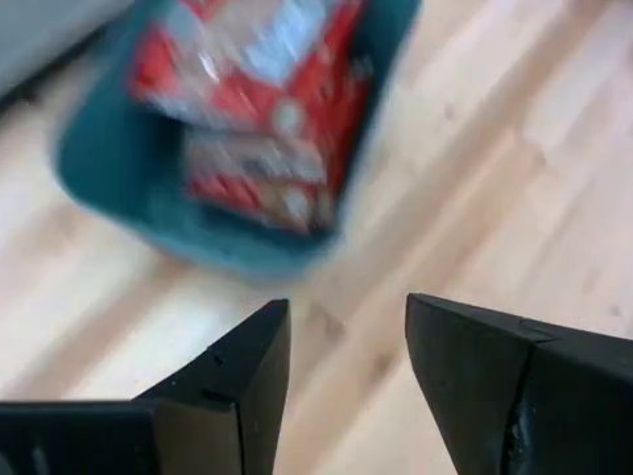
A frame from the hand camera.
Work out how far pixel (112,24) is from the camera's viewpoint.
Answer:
43.2 centimetres
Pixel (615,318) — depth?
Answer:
39.0 centimetres
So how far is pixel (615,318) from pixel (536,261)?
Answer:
8.5 centimetres
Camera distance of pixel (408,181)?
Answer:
41.5 centimetres
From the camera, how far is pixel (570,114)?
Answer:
46.0 centimetres
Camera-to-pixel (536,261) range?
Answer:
40.1 centimetres
